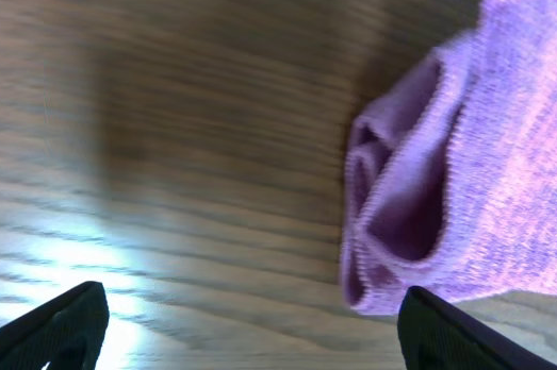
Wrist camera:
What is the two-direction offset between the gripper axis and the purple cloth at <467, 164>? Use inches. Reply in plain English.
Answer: In the tool frame, pointing the fingers straight at the purple cloth at <467, 164> calls for a shift of 3.3 in right and 0.8 in up.
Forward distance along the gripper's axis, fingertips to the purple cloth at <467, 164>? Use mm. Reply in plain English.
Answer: The fingertips would come level with the purple cloth at <467, 164> after a forward move of 49 mm.
